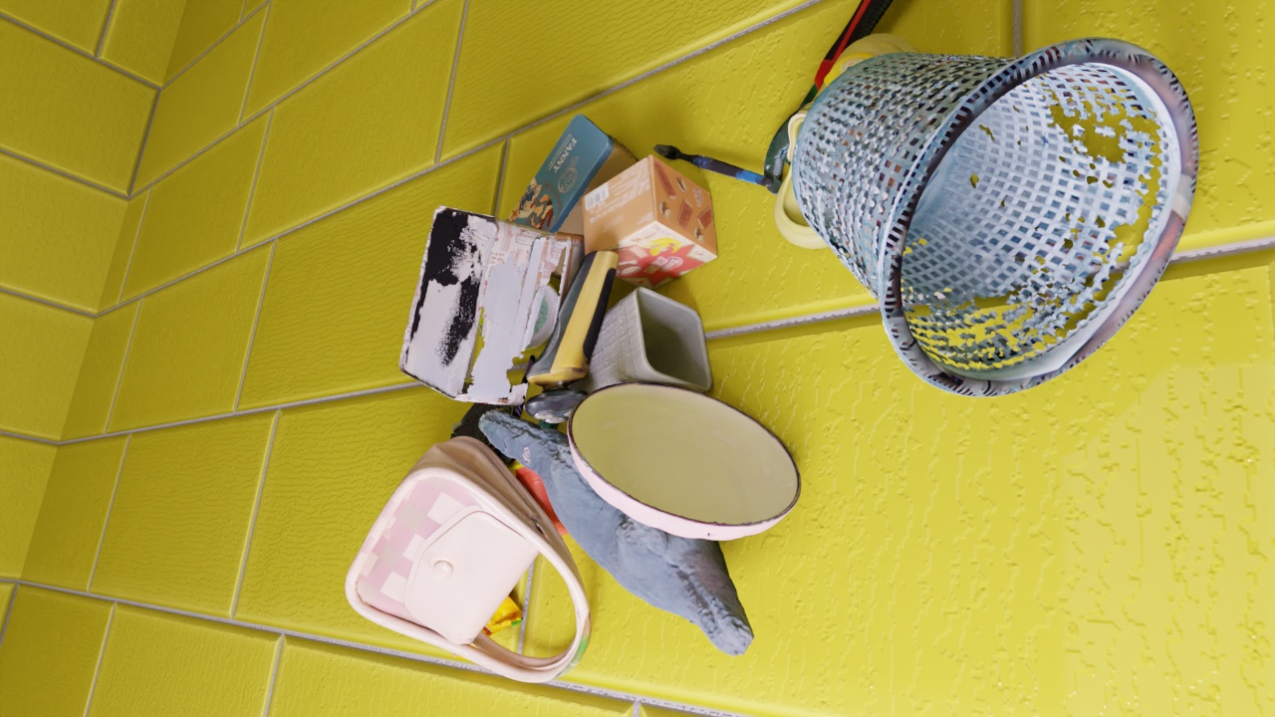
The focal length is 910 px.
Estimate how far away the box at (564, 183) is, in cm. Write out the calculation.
Opposite edges: (594, 123), (519, 225)
Actual size: about 14.3 cm
Size in the image = sqrt((594 - 519)^2 + (225 - 123)^2) = 127 px
Distance from the camera = focal length * actual size / size in the image = 910 * 14.3 / 127 = 102.5 cm
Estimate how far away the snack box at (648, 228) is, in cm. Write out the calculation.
Opposite edges: (583, 220), (714, 220)
Actual size: about 12.9 cm
Size in the image = 714 - 583 = 131 px
Distance from the camera = focal length * actual size / size in the image = 910 * 12.9 / 131 = 89.6 cm
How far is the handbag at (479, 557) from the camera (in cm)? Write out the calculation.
Opposite edges: (372, 526), (589, 636)
Actual size: about 23.1 cm
Size in the image = sqrt((589 - 372)^2 + (636 - 526)^2) = 243 px
Distance from the camera = focal length * actual size / size in the image = 910 * 23.1 / 243 = 86.5 cm
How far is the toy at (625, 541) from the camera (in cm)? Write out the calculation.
Opposite edges: (481, 430), (748, 621)
Actual size: about 27.9 cm
Size in the image = sqrt((748 - 481)^2 + (621 - 430)^2) = 328 px
Distance from the camera = focal length * actual size / size in the image = 910 * 27.9 / 328 = 77.4 cm
